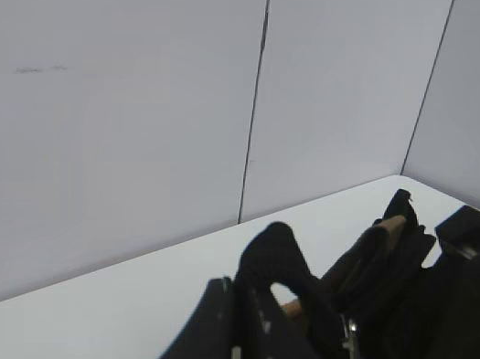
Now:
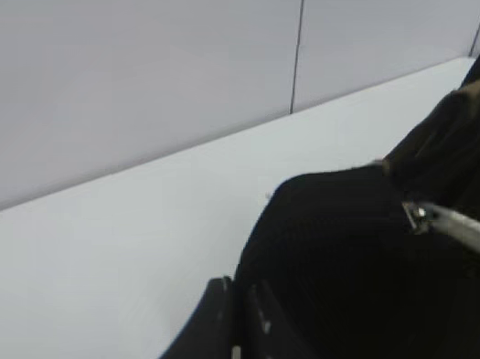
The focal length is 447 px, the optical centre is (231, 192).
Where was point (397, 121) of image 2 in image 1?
[336, 233]
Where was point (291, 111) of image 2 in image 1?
[239, 221]
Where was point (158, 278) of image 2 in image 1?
out of view
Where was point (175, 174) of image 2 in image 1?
[121, 283]
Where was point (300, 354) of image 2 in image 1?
on the gripper
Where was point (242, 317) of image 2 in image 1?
on the gripper
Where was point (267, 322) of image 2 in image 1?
on the gripper
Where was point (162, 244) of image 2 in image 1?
out of view
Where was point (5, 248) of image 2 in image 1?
out of view
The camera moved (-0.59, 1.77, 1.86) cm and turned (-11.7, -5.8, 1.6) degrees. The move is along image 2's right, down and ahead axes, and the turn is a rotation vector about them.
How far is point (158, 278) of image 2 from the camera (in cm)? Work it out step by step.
Same point in image 1: out of view, so can't triangulate
Estimated depth: about 35.0 cm
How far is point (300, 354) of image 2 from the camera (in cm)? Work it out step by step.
Same point in image 1: it moves with the camera, so can't triangulate
Estimated depth: about 8.2 cm
